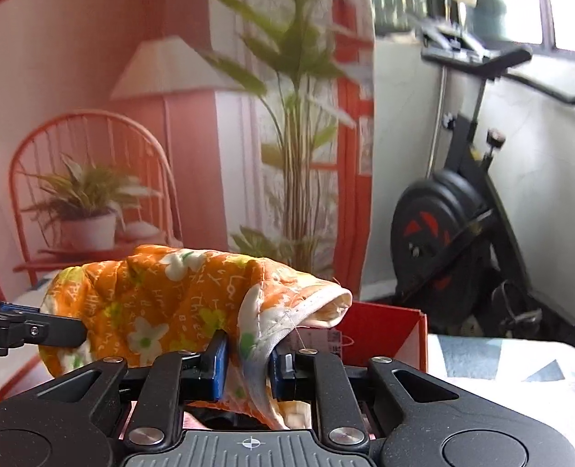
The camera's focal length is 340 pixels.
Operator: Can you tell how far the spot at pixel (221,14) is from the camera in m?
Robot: 0.642 m.
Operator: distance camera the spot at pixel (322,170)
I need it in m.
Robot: 0.865 m.
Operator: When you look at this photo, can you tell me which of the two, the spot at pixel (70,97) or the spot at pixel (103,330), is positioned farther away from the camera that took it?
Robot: The spot at pixel (70,97).
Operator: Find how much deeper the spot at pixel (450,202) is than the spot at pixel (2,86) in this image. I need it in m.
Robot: 0.414 m.
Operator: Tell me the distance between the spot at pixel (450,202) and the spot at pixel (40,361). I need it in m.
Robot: 1.033 m.
